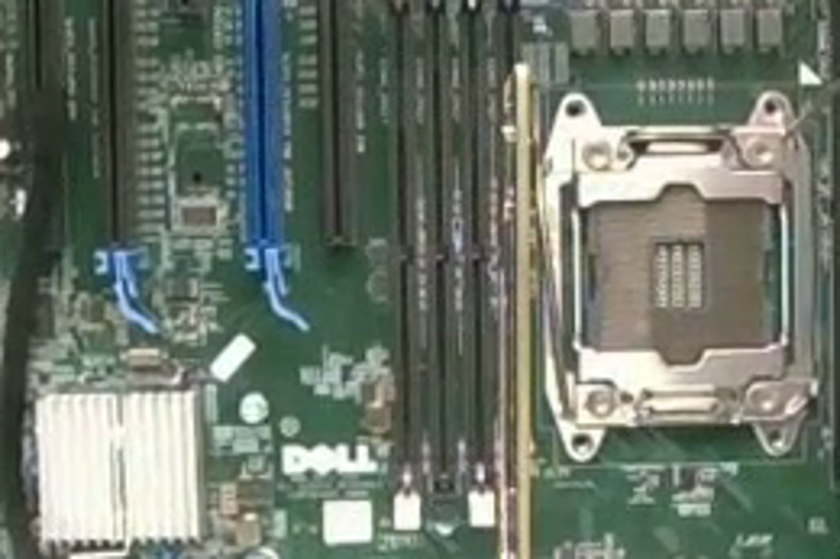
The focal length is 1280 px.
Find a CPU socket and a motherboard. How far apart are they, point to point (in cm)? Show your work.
CPU socket: at (676, 253), depth ≈ 35.9 cm
Motherboard: at (382, 324), depth ≈ 36.1 cm
Difference in the image plane ≈ 8.5 cm
Depth difference = 36.1 - 35.9 = 0.2 cm
Total distance = √(difference in the image plane² + depth difference²) = √(8.5² + 0.2²) = 8.5 cm
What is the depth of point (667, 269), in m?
0.359
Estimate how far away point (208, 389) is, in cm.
36.1
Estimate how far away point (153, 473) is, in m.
0.354
